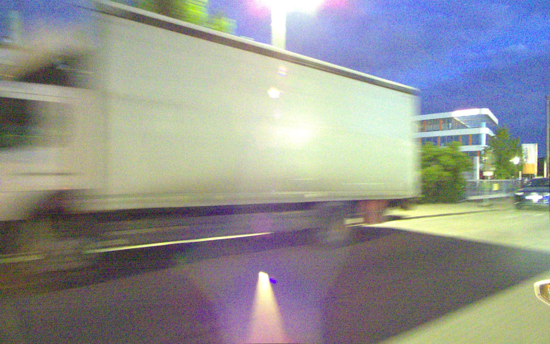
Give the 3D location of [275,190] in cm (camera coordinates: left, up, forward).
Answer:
(3, -30, 531)

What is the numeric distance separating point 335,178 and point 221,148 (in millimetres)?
2622

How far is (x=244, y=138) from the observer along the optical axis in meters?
5.02

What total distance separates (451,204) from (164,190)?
56.3ft

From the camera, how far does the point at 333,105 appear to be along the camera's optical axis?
242 inches

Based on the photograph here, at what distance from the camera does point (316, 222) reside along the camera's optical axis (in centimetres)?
585

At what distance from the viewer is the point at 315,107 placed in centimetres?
590

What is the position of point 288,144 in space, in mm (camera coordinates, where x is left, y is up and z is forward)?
(-226, 564, 5505)

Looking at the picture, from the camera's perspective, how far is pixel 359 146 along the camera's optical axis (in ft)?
21.3

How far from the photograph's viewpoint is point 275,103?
210 inches

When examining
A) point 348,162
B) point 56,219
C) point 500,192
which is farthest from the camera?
point 500,192

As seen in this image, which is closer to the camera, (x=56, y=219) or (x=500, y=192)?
(x=56, y=219)

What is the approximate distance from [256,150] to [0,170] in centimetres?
348

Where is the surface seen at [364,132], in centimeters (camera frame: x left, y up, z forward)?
(-203, 93, 656)

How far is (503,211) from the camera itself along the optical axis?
1461 cm

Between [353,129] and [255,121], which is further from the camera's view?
[353,129]

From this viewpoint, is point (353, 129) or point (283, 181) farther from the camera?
point (353, 129)

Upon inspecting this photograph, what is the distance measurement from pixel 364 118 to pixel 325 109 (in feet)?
3.83

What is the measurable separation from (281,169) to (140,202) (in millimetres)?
2493

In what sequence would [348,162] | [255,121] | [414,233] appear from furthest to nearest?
[414,233] > [348,162] > [255,121]

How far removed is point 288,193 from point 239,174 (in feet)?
3.56

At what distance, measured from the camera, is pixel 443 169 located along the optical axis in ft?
60.7

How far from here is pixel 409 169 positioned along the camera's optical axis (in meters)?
7.40
